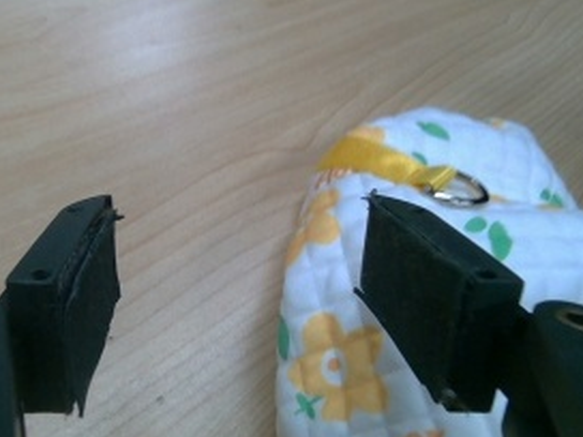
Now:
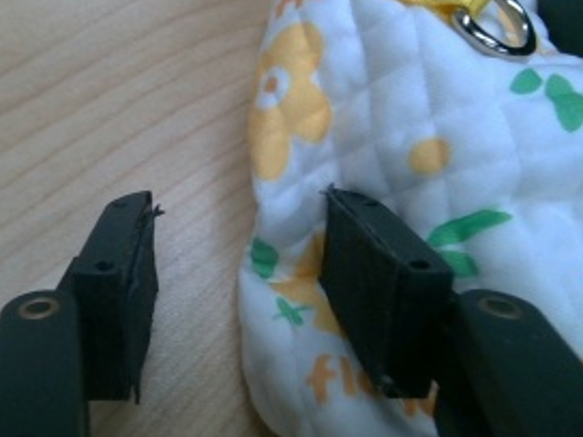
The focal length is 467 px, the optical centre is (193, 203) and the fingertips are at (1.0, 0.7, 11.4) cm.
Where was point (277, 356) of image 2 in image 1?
out of view
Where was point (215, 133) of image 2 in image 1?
[265, 271]
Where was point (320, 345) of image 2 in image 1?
out of view
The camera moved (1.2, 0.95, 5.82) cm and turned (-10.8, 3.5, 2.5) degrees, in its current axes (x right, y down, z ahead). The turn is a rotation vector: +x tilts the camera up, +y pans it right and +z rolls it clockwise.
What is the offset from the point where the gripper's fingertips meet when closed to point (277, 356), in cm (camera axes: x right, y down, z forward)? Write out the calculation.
Same point in image 1: out of view, so can't triangulate
Depth ≈ 8.3 cm
Right of the camera = (x - centre x) × depth / focal length = (277 - 193) × 8.3 / 467 = 1.5 cm
Down from the camera = (y - centre y) × depth / focal length = (356 - 203) × 8.3 / 467 = 2.7 cm
From the fingertips = (right, down, depth) - fingertips = (1.5, 2.7, 8.3) - (1.0, 0.7, 11.4) = (0.5, 2.0, -3.1) cm
Is that point where the fingertips would close? maybe
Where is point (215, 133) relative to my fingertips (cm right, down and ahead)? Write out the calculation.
Same point in image 1: (265, 271)
Lens distortion: small
Corrected for the turn = (265, 271) rotated by (10.8, -3.5, -2.5) degrees = (236, 180)
Shift in y = 180 - 133 = 47 px
Pixels from centre = 180 - 203 = -23 px
Depth = (focal length × move down - pixels from centre × move ahead) / shift = (467 × 0.95 - (-23) × 5.82) / 47 = (443.65 - (-133.86)) / 47 = 577.51 / 47 = 12.3 cm
Right of the camera = (x - centre x) × depth / focal length = (215 - 193) × 12.3 / 467 = 0.6 cm
Down from the camera = (y - centre y) × depth / focal length = (133 - 203) × 12.3 / 467 = -1.8 cm
From the fingertips = (right, down, depth) - fingertips = (0.6, -1.8, 12.3) - (1.0, 0.7, 11.4) = (-0.4, -2.5, 0.9) cm
Is that point where the fingertips would close? no
